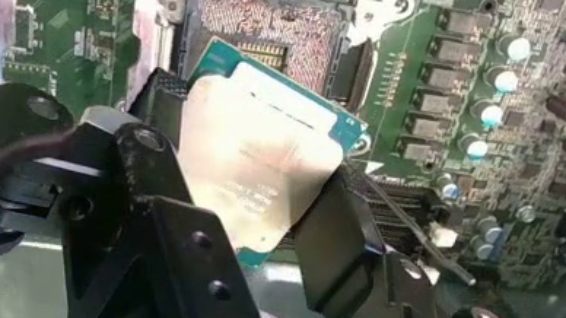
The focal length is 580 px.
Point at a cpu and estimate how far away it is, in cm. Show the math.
Location: (250, 162)
Endpoints: (187, 89), (313, 200)
Size in pixels = sqrt((313 - 187)**2 + (200 - 89)**2) = 168 px
Physical size ~ 4.5 cm
Distance = focal length * physical size / size in pixels = 580 * 4.5 / 168 = 15.5 cm
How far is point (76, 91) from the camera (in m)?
0.225
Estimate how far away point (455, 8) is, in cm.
20.9
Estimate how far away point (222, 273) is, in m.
0.085
